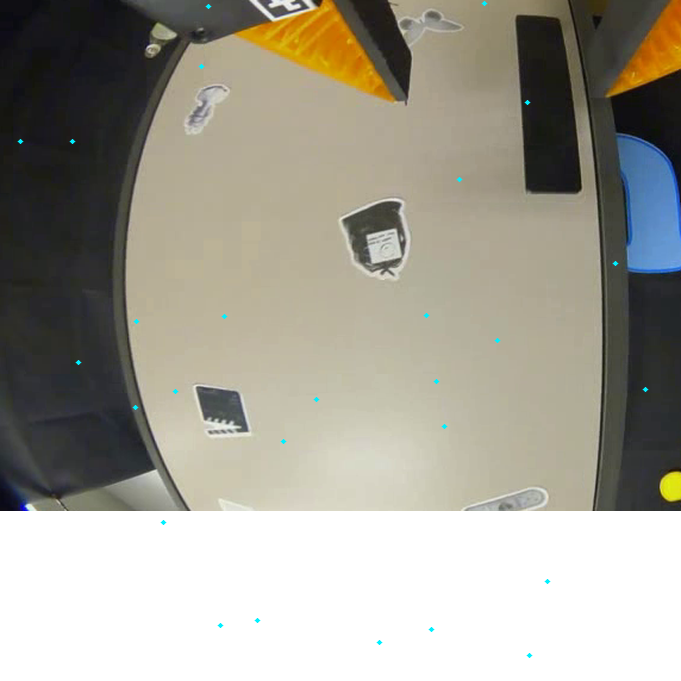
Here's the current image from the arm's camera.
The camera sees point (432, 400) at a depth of 196 mm.
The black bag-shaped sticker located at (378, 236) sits 210 mm from the camera.
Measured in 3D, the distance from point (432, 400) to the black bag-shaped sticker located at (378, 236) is 106 mm.
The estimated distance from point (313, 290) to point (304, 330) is 27 mm.
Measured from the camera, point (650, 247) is 468 mm away.
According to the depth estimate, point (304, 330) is 221 mm from the camera.
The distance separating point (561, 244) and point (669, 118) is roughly 597 mm.
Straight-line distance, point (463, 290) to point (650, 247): 497 mm.
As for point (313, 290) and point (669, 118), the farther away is point (669, 118).
